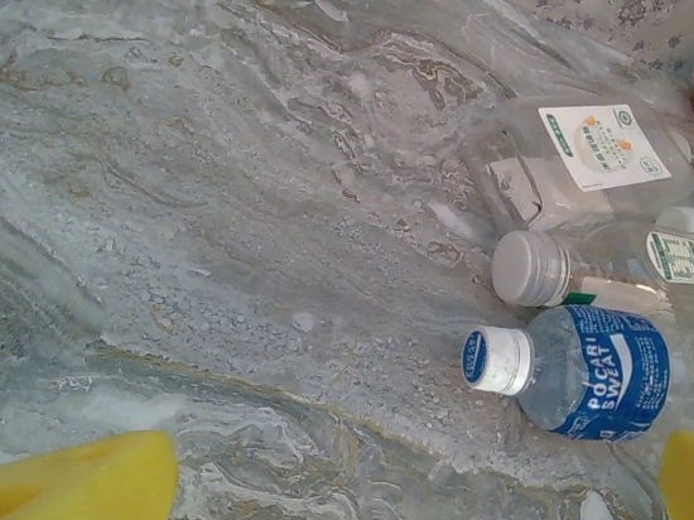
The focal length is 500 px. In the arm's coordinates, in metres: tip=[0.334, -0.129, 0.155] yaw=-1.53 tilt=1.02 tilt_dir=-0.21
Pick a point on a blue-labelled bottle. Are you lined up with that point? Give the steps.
Blue-labelled bottle: pixel (593, 371)
Spot straight below the gripper: (290, 511)
Offset right in the picture ≈ 0.115 m
Offset up in the picture ≈ 0.055 m
Picture right, in the arm's axes = (cos(yaw), sin(yaw)) = (cos(-1.53), sin(-1.53)) = (0.041, -0.999)
Picture up, in the arm's axes = (-sin(yaw), cos(yaw)) = (0.999, 0.041)
Move = offset right × picture right + offset up × picture up = 0.115 × (0.041, -0.999) + 0.055 × (0.999, 0.041) = (0.060, -0.113) m
New position = tip + move = (0.334, -0.129) + (0.060, -0.113) = (0.394, -0.242) m
Length of the move = √(0.060² + (-0.113)²) = 0.128 m
Lined up (within 0.02 m)? 0.128 ≥ 0.02, so no
